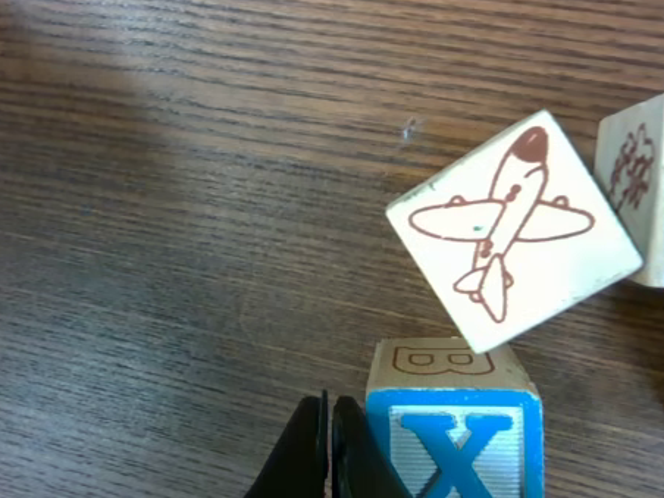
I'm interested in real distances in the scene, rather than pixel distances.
Checking: how far is point (140, 219) from point (347, 407)? Tell me briefly.
=> Just about 2.8 inches.
From the camera, how far is point (335, 234)? Answer in a sentence.
=> Point (335, 234) sits about 4.4 inches away.
quick q: point (533, 271) farther from cam than point (140, 219)? Yes or no?
=> no
Give me the range from the camera to point (347, 407). Tell me briefly.
=> Roughly 3.3 inches from the viewpoint.
whats closer to the camera point (344, 6) or point (370, 463)
Answer in a sentence.
=> That would be point (370, 463).
Is point (8, 357) more distant from the camera than 2 inches? Yes or no?
=> yes
Measure point (370, 463) to point (335, 234), straight line. Answer in a sentence.
=> They're about 2.3 inches apart.
